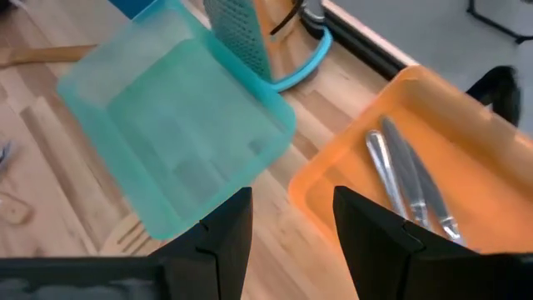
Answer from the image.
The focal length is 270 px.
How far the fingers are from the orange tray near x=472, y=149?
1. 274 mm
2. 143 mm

1.

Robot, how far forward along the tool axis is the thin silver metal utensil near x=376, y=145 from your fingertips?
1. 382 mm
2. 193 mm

2.

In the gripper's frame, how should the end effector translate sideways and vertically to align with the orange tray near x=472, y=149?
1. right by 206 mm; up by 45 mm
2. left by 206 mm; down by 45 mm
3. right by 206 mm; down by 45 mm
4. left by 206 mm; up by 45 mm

3.

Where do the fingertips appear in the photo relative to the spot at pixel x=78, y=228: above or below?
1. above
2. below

1.

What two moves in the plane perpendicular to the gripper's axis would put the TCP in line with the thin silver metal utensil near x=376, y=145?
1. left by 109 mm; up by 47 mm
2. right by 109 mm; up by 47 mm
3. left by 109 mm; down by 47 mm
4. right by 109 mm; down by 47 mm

4.

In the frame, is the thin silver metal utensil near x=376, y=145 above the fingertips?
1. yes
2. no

1.

